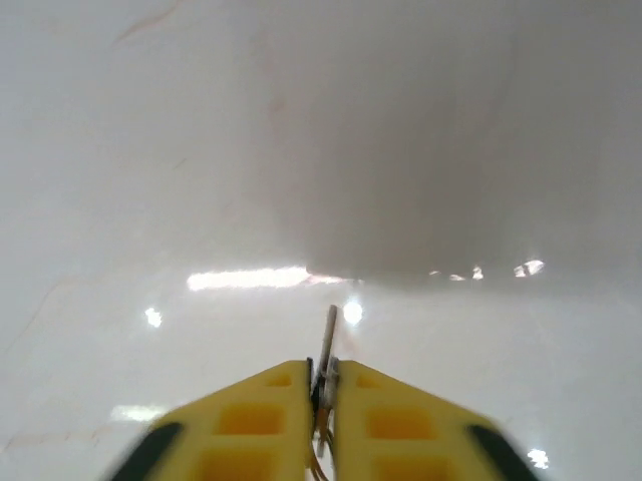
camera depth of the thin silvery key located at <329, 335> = 13cm
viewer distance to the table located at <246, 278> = 13cm
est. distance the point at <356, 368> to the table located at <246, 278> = 5cm
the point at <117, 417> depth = 16cm
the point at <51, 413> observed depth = 17cm
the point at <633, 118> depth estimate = 9cm
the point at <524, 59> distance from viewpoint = 9cm
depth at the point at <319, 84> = 10cm
